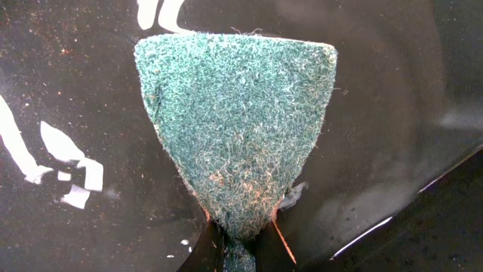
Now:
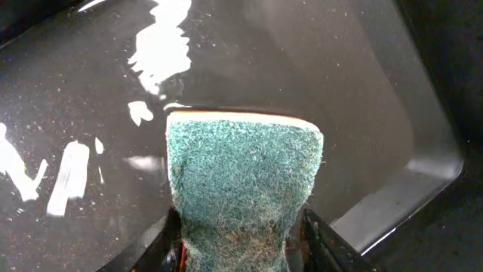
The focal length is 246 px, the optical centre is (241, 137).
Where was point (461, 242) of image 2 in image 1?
out of view
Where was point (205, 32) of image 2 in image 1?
out of view
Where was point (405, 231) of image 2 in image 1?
[442, 184]
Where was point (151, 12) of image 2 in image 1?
out of view
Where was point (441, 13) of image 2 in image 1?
out of view
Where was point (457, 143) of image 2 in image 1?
out of view
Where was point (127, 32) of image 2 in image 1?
out of view
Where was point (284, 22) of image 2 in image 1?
out of view
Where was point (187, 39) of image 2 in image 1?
out of view
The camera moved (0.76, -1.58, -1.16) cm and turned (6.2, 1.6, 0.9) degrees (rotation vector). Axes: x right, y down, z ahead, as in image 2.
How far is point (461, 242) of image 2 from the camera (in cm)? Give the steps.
Same point in image 1: out of view, so can't triangulate
Estimated depth ~ 11.1 cm
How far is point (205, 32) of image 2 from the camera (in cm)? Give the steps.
Same point in image 1: out of view, so can't triangulate
Estimated depth ~ 10.3 cm
